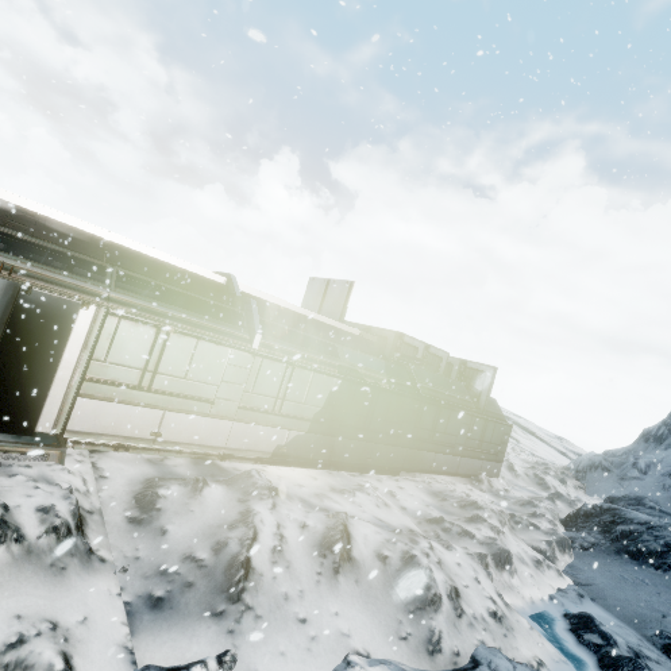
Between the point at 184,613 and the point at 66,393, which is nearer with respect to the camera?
the point at 184,613

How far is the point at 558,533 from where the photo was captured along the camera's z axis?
14887 mm

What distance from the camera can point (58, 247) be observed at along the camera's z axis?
916 centimetres

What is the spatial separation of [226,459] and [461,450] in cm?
1057

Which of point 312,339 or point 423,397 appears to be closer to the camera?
point 423,397

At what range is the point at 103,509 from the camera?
761 centimetres

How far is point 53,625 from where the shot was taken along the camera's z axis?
16.6 feet

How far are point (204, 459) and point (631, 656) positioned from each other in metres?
9.80

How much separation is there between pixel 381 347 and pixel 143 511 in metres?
11.8

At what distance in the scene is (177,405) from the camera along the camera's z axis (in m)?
10.1

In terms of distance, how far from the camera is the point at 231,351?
35.4 feet

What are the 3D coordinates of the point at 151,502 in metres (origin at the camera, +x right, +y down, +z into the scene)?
(-3.29, 3.00, 7.90)

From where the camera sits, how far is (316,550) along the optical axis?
27.0 feet

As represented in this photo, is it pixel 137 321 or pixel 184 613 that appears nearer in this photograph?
pixel 184 613

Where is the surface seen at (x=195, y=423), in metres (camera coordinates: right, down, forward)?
(-3.37, 2.10, 10.49)

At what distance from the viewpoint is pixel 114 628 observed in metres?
5.64

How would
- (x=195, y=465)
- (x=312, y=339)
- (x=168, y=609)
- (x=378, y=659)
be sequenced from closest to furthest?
(x=168, y=609) < (x=378, y=659) < (x=195, y=465) < (x=312, y=339)

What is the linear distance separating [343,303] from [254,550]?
558 inches

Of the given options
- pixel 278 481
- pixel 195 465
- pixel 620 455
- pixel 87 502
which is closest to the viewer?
pixel 87 502

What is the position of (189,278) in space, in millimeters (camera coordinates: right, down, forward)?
(-4200, -1636, 12433)

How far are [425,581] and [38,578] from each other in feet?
21.0

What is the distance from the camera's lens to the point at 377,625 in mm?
7421

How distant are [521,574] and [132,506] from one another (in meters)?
10.0
